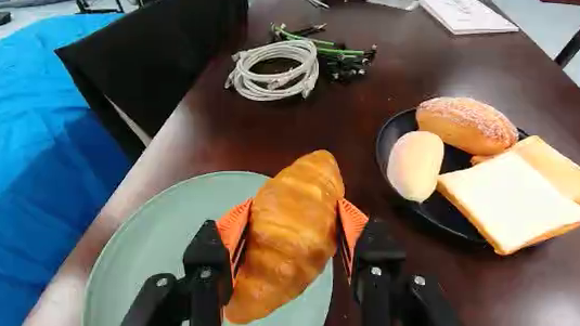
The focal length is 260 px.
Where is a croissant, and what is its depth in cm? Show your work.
Pixel: (288, 235)
Opposite edges: (248, 229), (334, 251)
Apparent size = √((334 - 248)² + (251 - 229)²) = 89 px
Physical size ≈ 5.6 cm
Distance = focal length · physical size / apparent size = 260 · 5.6 / 89 = 16.4 cm
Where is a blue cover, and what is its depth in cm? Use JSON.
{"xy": [23, 217], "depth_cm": 67.7}
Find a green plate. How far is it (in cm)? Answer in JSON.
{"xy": [137, 273], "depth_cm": 28.0}
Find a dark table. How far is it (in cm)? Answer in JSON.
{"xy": [401, 64], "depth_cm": 58.9}
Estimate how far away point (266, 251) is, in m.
0.153
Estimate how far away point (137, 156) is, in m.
0.573
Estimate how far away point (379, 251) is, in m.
0.128
